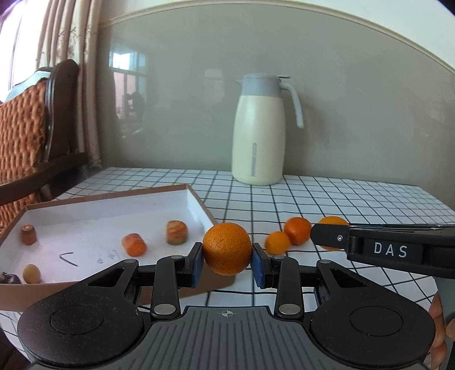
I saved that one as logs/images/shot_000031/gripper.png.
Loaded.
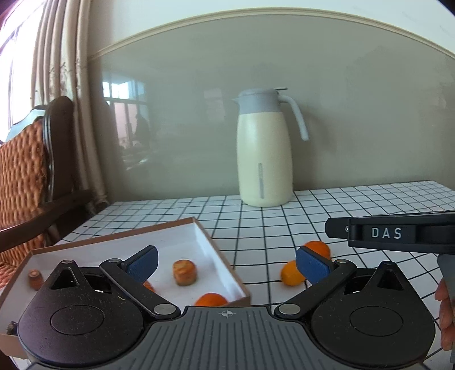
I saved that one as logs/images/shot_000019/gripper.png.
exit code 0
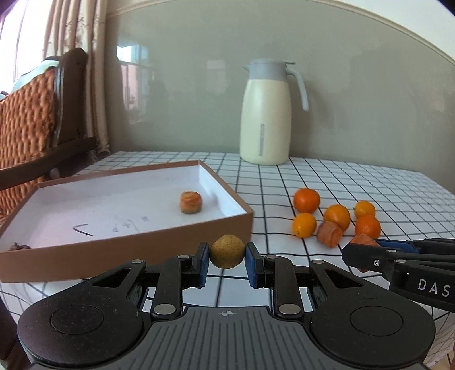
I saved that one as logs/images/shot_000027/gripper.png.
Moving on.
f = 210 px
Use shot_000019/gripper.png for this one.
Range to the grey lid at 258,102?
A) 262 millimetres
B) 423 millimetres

B

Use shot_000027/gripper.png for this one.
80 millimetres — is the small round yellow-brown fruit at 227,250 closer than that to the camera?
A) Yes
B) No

B

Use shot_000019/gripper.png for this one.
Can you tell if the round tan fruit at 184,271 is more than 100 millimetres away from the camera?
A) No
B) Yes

B

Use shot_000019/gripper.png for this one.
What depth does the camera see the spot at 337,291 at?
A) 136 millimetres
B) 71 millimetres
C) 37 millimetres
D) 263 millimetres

B

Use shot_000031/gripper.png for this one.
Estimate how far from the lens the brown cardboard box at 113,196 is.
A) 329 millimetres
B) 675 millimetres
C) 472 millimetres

A

